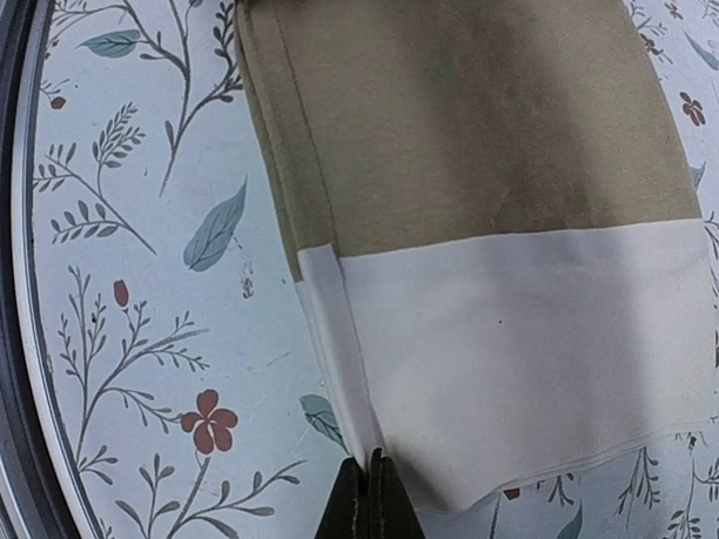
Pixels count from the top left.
the spot at pixel <220, 8>/the spot at pixel <121, 428> farther from lens = spot at pixel <220, 8>
distance camera to the spot at pixel <140, 181> (metres) = 0.12
the spot at pixel <637, 115> camera depth (metres) = 0.12
the spot at pixel <119, 391> range from camera (metres) = 0.11
camera depth of the spot at pixel <539, 261> (metres) = 0.11
the spot at pixel <465, 196> depth (metres) = 0.12
